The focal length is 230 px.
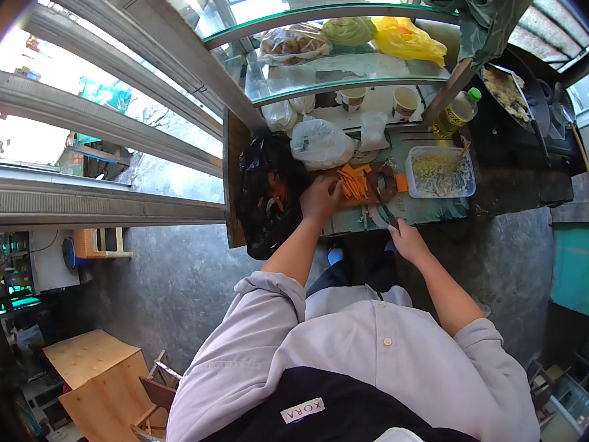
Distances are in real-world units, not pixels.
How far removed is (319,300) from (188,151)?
0.418 m

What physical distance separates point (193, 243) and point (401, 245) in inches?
57.02

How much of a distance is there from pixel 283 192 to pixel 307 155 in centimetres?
13.4

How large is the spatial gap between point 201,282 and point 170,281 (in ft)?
1.014

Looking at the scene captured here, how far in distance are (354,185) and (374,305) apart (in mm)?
358

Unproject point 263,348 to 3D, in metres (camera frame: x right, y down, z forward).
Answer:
(-0.037, 0.147, 0.231)

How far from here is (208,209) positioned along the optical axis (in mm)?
450

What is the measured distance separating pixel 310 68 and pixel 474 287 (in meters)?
1.633

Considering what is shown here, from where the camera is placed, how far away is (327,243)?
1.331 metres

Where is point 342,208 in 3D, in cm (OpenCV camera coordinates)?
(12.9, -3.5, 60.6)

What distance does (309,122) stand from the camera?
51.2 centimetres

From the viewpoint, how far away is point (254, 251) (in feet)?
1.839

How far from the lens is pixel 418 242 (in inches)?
17.72

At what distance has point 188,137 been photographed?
163.0cm

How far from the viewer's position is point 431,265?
40.0cm

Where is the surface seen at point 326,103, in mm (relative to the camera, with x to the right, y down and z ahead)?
(89, -341, 588)

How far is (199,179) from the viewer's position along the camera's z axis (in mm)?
1498

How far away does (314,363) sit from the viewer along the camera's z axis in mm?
205
